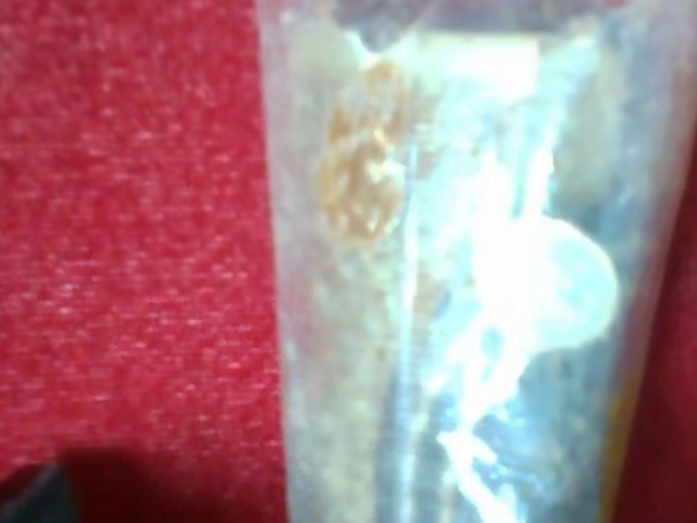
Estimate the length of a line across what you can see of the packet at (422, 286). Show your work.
Physical size: about 3.8 cm
Opposite edges: (278, 296), (660, 271)
Size in the image = sqrt((660 - 278)^2 + (296 - 271)^2) = 383 px
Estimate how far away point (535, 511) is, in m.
0.093
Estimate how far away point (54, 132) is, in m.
0.123
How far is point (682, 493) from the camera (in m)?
0.133
